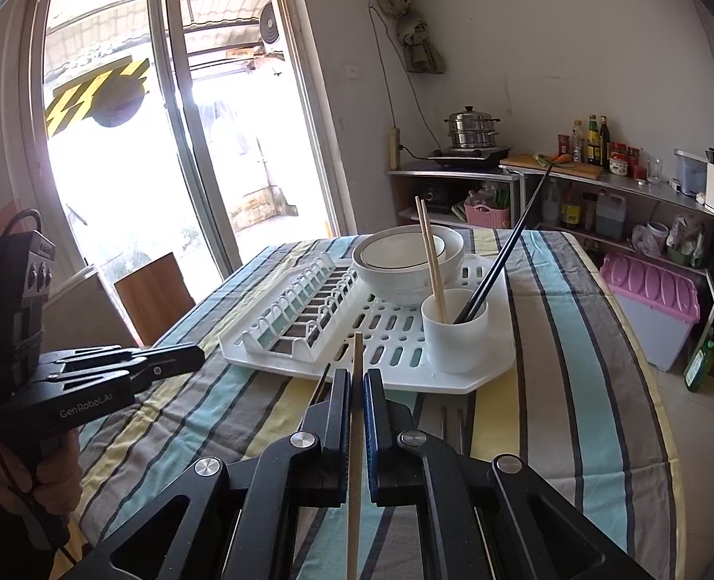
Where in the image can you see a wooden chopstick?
[355, 465]

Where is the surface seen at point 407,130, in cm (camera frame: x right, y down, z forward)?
(29.2, -92.3, 158.4)

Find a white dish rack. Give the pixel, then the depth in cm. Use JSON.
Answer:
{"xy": [475, 383], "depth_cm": 26.3}

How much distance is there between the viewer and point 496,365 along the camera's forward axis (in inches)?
10.89

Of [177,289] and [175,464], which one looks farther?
[177,289]

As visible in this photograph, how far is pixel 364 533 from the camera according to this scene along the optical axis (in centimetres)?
17.7

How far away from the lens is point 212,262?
130.0 cm

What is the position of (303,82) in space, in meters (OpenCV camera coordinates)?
(-0.255, -1.023, 1.241)

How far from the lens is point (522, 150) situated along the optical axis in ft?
4.520

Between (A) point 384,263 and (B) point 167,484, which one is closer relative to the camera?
(B) point 167,484

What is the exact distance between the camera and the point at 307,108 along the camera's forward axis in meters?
1.325

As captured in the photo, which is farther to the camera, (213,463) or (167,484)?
(167,484)

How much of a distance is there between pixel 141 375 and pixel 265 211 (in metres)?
3.514

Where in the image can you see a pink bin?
(654, 306)

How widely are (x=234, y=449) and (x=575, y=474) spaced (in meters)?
0.320

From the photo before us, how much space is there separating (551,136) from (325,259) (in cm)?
146.0

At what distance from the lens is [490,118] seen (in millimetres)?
1231

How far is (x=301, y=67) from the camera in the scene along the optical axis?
1201 mm

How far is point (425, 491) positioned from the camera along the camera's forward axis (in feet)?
0.211

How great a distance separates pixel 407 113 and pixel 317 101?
544 millimetres

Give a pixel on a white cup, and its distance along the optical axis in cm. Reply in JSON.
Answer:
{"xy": [455, 333], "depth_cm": 26.7}
